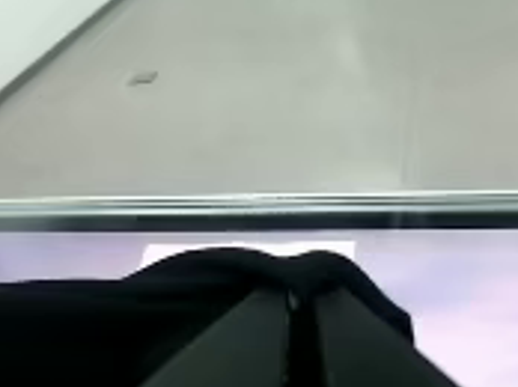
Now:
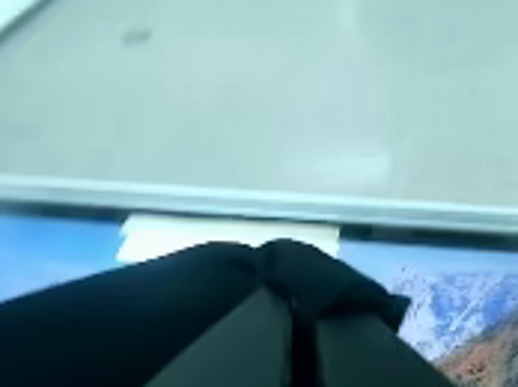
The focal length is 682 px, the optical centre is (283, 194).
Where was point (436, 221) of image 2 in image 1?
[451, 210]
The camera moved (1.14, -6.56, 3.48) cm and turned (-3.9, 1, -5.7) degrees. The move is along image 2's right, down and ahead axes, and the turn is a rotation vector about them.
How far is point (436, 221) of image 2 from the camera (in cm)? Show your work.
Match in image 1: (451, 210)
Lens distortion: small
Corrected for the turn = (451, 210) rotated by (3.9, -1, 5.7) degrees = (438, 180)
Disparity in y = 180 - 221 = -41 px
Pixels from centre = 180 - 194 = -14 px
Depth = (focal length * move down - pixels from centre * move ahead) / disparity = (682 * (-6.56) - (-14) * 3.48) / (-41) = (-4473.92 - (-48.72)) / (-41) = -4425.2 / (-41) = 107.9 cm
